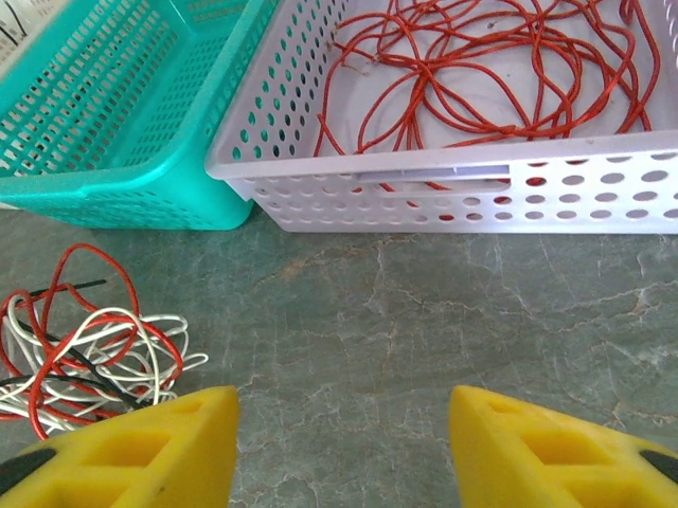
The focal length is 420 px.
How far off is the white basket at (610, 184) from the fingertips in each gripper direction in millimetres? right 114 mm, up 21 mm and forward 101 mm
